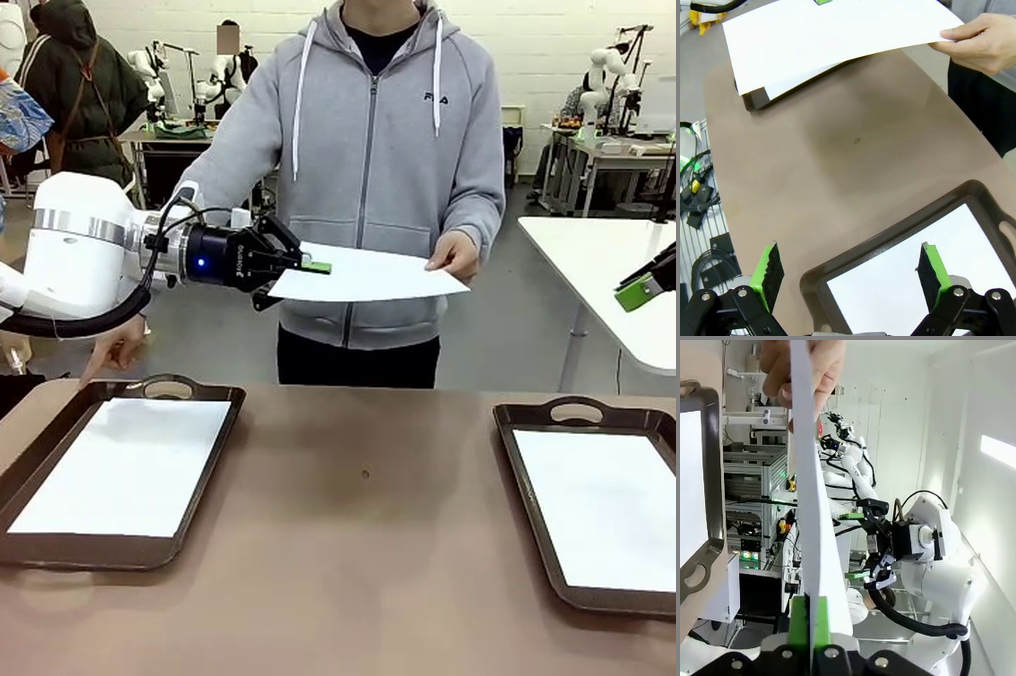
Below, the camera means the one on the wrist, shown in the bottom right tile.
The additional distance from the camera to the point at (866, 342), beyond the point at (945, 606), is 4.2m.
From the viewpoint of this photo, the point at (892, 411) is 5.2m away.
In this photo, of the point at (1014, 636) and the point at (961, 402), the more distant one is the point at (961, 402).
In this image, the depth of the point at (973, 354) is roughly 3.5m.
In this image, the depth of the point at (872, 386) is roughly 5.1m.
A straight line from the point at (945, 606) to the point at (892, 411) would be 5.0m long.
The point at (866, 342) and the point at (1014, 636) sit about 4.6m from each other.
